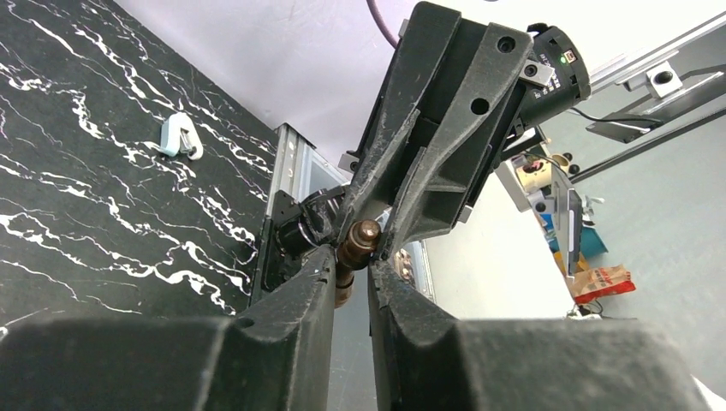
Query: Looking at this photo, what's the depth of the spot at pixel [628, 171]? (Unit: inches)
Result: 107.7
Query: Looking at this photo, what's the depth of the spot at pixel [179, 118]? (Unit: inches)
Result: 20.5
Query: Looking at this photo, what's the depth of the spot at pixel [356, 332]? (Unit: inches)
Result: 26.1
